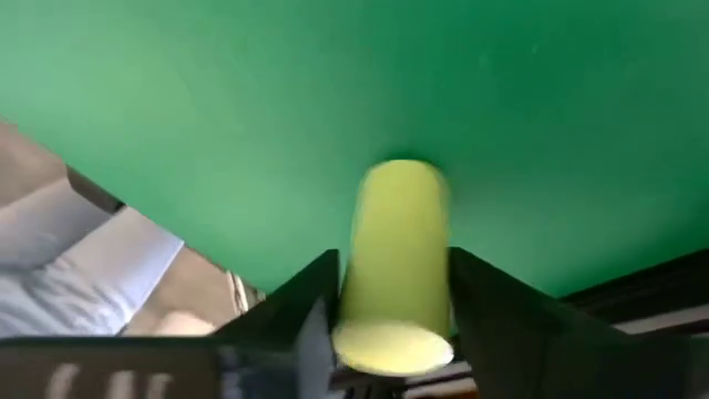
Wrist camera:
> What's the distance to pixel <287, 174> from the camera position? I need it in inches. Reply in plain English.
Its depth is about 6.0 inches.
> What's the distance to pixel <451, 126> from the camera position? I need it in inches. Reply in plain English.
Its depth is about 4.5 inches.
> What's the distance to pixel <574, 108> from the camera position? I need it in inches. Reply in plain English.
Its depth is about 3.8 inches.
> What's the distance to pixel <495, 19> from the camera position? I need it in inches. Reply in plain English.
Its depth is about 3.6 inches.
> What's the distance to pixel <89, 40> from the camera position? I need it in inches. Reply in plain English.
Its depth is about 5.6 inches.
> What's the distance to pixel <352, 205> from the camera position? I need it in inches. Reply in plain English.
Its depth is about 5.9 inches.
